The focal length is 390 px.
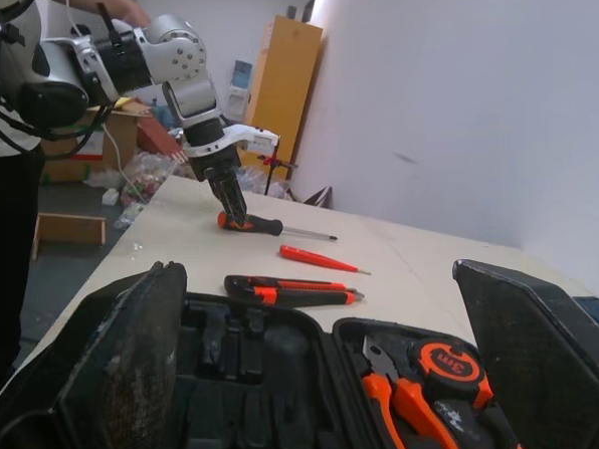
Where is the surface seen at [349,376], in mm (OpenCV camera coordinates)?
(33, 103, 264)

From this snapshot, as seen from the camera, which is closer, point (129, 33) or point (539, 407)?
point (539, 407)

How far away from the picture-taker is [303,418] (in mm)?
225

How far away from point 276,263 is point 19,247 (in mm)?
619

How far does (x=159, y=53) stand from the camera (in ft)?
1.31

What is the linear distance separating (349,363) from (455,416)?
2.99 inches

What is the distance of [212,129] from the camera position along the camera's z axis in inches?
18.45

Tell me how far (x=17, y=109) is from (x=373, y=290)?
0.40 m

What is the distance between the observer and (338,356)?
0.28m

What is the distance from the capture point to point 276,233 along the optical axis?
55.2 cm

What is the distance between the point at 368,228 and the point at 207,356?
0.49 meters

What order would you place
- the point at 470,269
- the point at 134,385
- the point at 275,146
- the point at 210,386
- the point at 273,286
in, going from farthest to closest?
the point at 275,146 → the point at 273,286 → the point at 210,386 → the point at 470,269 → the point at 134,385

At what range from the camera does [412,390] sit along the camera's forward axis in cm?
26.6

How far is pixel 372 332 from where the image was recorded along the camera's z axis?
334 mm

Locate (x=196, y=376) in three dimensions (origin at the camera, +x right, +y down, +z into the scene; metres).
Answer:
(-0.066, 0.097, 0.248)

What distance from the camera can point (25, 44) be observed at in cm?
32.4

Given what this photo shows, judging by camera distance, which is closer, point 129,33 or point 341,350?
point 341,350

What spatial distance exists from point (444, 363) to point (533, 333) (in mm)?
259

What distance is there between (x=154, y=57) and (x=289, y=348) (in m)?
0.32

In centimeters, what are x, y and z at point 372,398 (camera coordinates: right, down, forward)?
(4.7, 11.3, 25.4)

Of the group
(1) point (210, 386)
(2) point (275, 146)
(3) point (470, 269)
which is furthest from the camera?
(2) point (275, 146)

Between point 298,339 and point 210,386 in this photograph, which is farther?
point 298,339

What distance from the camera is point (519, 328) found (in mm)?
73
